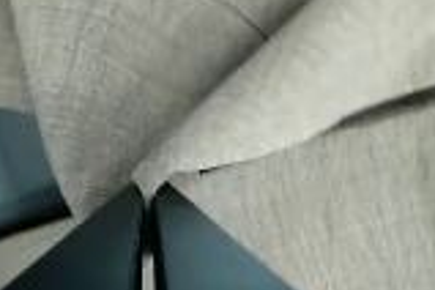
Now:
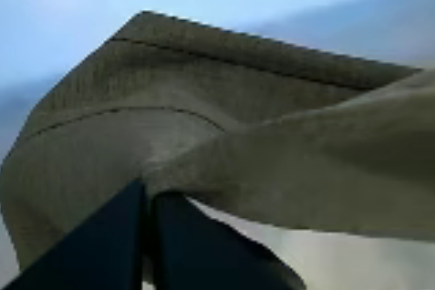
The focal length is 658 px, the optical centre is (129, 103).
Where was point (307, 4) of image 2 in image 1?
out of view
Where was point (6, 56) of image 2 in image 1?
out of view
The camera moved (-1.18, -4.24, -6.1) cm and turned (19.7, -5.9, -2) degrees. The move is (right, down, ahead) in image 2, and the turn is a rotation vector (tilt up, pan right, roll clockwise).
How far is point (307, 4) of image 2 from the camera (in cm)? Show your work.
Match in image 1: out of view, so can't triangulate
Depth ≈ 33.7 cm
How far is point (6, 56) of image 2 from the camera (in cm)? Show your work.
Match in image 1: out of view, so can't triangulate
Depth ≈ 35.9 cm
